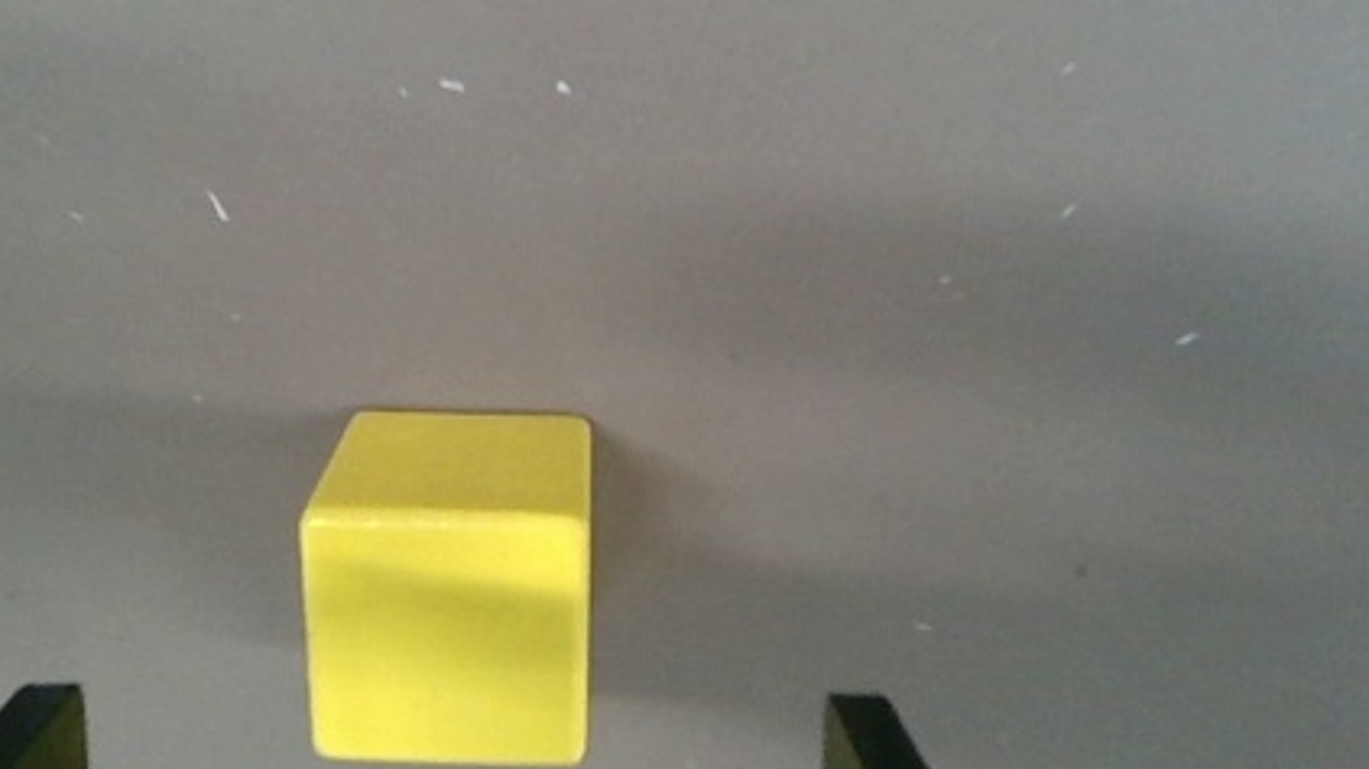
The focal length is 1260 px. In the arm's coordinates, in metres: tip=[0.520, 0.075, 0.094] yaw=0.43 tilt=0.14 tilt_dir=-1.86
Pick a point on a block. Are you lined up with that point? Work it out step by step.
Block: at (446, 592)
Spot straight below the gripper: (514, 536)
Offset right in the image: about -0.012 m
Offset up in the image: about -0.010 m
Image right, in the arm's axes = (cos(yaw), sin(yaw)) = (cos(0.43), sin(0.43)) = (0.909, 0.417)
Image up, in the arm's axes = (-sin(yaw), cos(yaw)) = (-0.417, 0.909)
Move = offset right * image right + offset up * image up = -0.012 * (0.909, 0.417) + (-0.010) * (-0.417, 0.909) = (-0.007, -0.014) m
New position = tip + move = (0.520, 0.075) + (-0.007, -0.014) = (0.513, 0.061) m
Length of the move = sqrt((-0.007)^2 + (-0.014)^2) = 0.016 m
Lined up (within 0.02 m)? 0.016 < 0.02, so yes
